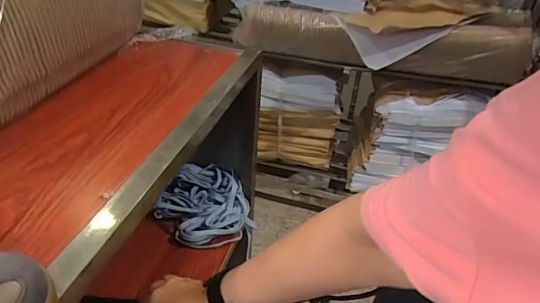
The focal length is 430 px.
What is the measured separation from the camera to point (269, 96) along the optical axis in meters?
1.366

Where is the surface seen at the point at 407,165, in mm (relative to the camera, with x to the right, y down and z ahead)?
(431, 43, 1329)

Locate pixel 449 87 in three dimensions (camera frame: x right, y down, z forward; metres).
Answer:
(0.504, -0.181, 1.195)

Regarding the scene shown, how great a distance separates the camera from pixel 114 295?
0.673m

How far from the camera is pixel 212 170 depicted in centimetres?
84.7

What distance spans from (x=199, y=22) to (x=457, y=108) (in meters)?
0.844

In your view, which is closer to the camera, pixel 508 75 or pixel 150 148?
pixel 150 148

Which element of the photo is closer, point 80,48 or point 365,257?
point 365,257

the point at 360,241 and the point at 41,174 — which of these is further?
the point at 41,174

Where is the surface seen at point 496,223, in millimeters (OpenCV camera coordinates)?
(118, 37, 220)

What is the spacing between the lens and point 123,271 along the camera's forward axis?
69.5 centimetres

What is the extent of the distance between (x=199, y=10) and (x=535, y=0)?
1001 millimetres

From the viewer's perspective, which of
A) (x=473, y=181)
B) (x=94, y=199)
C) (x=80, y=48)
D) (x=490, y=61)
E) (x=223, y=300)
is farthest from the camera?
(x=490, y=61)

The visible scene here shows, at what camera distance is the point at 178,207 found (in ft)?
2.586

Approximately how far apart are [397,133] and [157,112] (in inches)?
35.20

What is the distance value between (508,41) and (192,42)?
2.698ft

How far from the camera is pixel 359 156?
4.425 feet

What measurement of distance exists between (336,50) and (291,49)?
0.132 meters

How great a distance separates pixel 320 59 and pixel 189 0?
446mm

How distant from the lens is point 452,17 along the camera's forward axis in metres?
1.075

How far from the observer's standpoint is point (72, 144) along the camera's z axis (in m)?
0.463

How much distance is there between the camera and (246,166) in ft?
3.196

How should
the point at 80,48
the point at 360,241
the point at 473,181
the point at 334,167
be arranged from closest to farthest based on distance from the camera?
the point at 473,181
the point at 360,241
the point at 80,48
the point at 334,167
